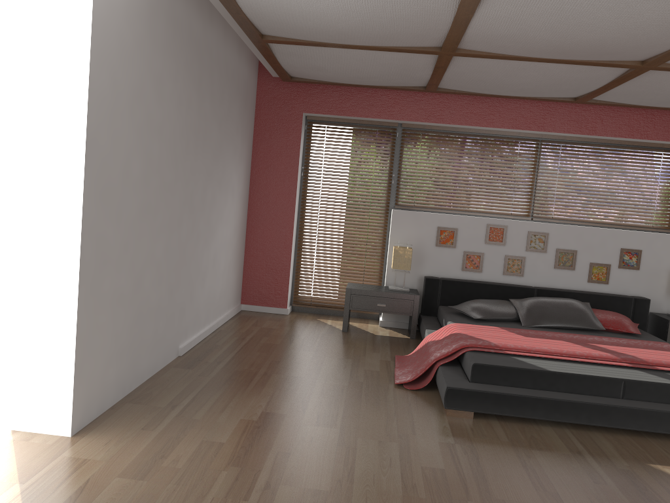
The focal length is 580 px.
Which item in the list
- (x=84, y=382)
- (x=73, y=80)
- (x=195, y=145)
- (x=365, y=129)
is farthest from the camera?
(x=365, y=129)

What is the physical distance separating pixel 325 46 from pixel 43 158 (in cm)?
233

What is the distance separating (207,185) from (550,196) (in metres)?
3.53

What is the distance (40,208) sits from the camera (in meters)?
2.71

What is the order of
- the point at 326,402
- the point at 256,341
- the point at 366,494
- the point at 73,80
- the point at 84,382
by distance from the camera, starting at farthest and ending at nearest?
1. the point at 256,341
2. the point at 326,402
3. the point at 84,382
4. the point at 73,80
5. the point at 366,494

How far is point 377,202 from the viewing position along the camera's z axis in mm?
6145

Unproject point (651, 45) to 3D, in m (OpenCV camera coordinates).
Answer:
(1.94, -1.26, 3.55)

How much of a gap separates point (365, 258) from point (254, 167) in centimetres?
151

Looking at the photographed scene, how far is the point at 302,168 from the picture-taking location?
20.3ft

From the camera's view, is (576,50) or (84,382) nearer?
(84,382)

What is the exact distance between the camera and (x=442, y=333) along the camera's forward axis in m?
4.56

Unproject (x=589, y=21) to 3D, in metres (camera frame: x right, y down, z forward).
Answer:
(1.39, -1.26, 3.17)

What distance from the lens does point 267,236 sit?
6.08 metres

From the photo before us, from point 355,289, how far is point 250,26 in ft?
8.41

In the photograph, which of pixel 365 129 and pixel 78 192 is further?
pixel 365 129

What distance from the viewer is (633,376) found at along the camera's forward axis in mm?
3623

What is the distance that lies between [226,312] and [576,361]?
3.16m

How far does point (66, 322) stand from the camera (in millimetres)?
2741

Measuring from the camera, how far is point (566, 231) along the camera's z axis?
5743 mm

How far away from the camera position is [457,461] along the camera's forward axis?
2899 millimetres

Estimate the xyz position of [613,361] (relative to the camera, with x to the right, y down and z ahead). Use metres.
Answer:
(1.86, 0.74, 3.88)

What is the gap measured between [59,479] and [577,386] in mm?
2884

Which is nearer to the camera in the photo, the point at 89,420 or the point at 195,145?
the point at 89,420
